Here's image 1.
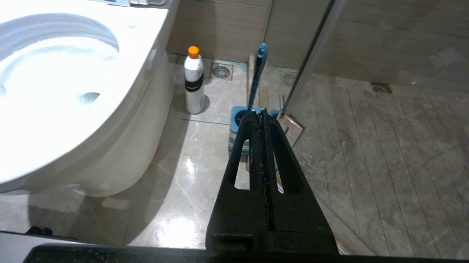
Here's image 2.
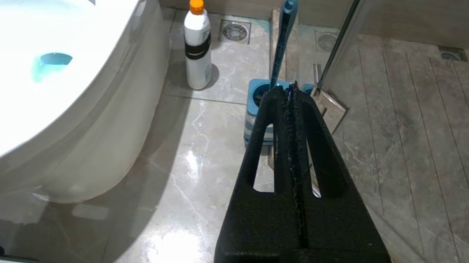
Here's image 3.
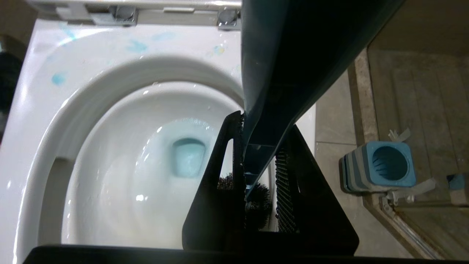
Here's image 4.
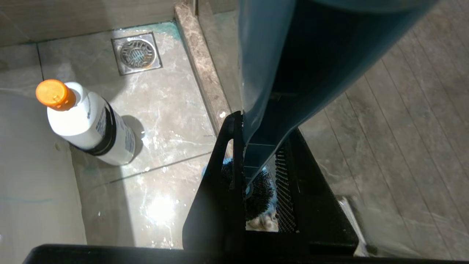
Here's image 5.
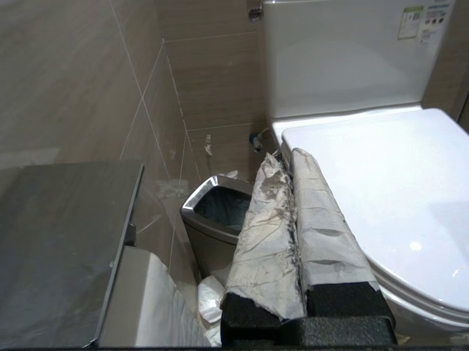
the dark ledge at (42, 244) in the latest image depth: 0.237 m
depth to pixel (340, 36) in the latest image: 0.685 m
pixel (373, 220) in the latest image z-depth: 0.532 m
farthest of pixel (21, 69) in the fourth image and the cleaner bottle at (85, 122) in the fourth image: Pixel (21, 69) in the fourth image
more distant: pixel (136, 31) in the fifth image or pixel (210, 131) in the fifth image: Pixel (210, 131) in the fifth image
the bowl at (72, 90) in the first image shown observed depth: 0.598 m
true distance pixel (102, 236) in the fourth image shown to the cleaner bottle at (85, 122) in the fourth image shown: 0.231 m
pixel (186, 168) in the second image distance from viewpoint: 0.739 m
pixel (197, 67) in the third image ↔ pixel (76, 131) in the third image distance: 0.179 m
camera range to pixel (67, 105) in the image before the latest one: 0.253 m
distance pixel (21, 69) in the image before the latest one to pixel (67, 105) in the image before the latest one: 0.307 m
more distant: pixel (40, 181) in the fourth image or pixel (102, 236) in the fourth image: Pixel (102, 236) in the fourth image
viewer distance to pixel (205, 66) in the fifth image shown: 1.038 m
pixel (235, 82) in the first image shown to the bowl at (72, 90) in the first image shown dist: 0.553 m
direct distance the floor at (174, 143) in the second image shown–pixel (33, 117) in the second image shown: 0.408 m
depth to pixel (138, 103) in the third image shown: 0.364 m
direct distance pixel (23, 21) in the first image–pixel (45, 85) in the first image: 0.140 m
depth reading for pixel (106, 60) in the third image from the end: 0.313 m
